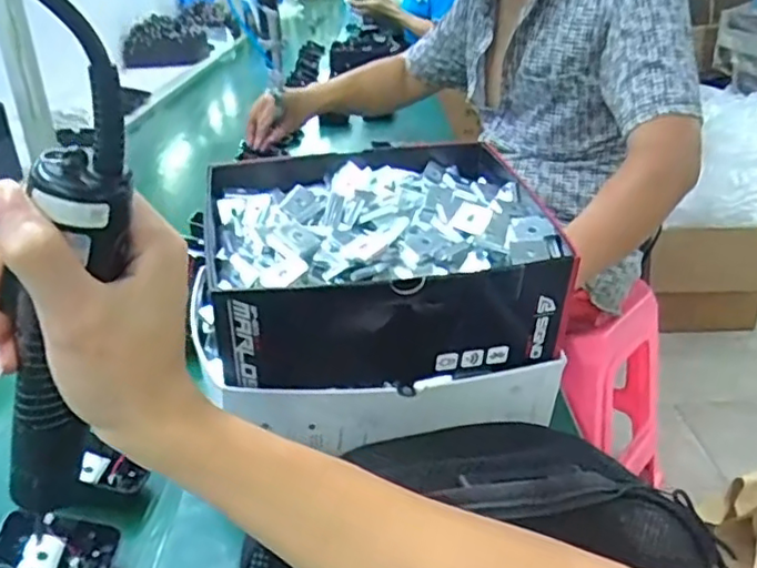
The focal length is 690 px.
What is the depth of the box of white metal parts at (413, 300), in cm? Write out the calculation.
Edges: (190, 305), (566, 302)
Real size ≈ 28.8 cm
Size in pixels = √((566 - 190)² + (305 - 302)²) = 376 px
Depth = focal length × real size / size in pixels = 690 × 28.8 / 376 = 52.9 cm
